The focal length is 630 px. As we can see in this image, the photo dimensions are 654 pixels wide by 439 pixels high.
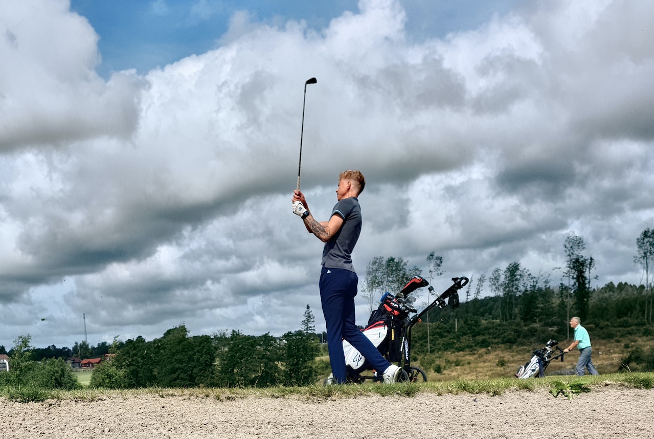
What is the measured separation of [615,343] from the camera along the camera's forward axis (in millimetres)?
59469

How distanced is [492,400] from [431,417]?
1175mm

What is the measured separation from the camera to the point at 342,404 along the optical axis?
7039 mm

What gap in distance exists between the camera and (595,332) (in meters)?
64.6

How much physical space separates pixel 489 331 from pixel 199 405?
2649 inches

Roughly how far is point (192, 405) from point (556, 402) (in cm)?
429

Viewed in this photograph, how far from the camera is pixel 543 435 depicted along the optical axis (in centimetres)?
605

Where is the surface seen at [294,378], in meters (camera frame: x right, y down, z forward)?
(-2.25, 10.91, 43.12)

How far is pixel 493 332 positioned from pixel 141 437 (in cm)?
6803

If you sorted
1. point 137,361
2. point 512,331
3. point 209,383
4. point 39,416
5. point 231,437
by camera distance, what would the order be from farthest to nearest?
1. point 512,331
2. point 137,361
3. point 209,383
4. point 39,416
5. point 231,437

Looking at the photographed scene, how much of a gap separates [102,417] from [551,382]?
5.65 metres

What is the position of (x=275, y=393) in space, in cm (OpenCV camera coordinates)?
(-64, 218, 789)

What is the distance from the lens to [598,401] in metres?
7.43

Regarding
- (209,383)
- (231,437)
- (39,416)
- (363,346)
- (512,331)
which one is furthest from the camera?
(512,331)

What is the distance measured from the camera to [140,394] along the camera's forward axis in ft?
27.1

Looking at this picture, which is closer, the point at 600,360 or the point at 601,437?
the point at 601,437

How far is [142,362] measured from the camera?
45.8m

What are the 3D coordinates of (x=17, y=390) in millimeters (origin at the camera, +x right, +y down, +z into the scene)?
(-3953, 2182, 8008)

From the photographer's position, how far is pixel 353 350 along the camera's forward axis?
34.1 ft

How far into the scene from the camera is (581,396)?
7.75 m

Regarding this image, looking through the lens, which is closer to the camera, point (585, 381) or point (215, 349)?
point (585, 381)

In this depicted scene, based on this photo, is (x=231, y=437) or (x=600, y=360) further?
(x=600, y=360)

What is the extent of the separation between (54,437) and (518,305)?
74161 mm
